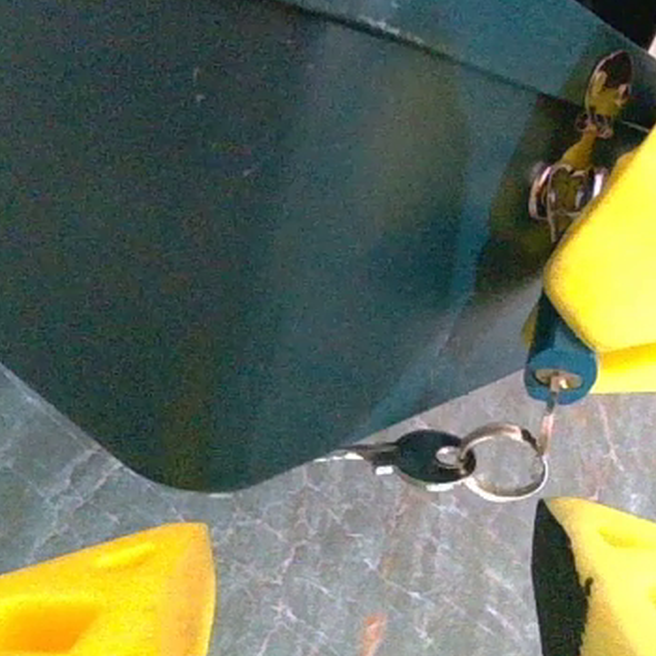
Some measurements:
**Question:** A vertical line starts at the photo's centre and slides sideways. To reach a side edge without ever crossing the box at column 147, row 152, which way should it slide, left or right?
**Answer:** Right.

**Question:** If you pull the small metal padlock at column 559, row 353 toward the centre of the photo, on which side of it are you, left or right?
**Answer:** Left.

**Question:** To get the box at column 147, row 152 more centred, should the arm rotate the camera a bit left?
**Answer:** Yes.

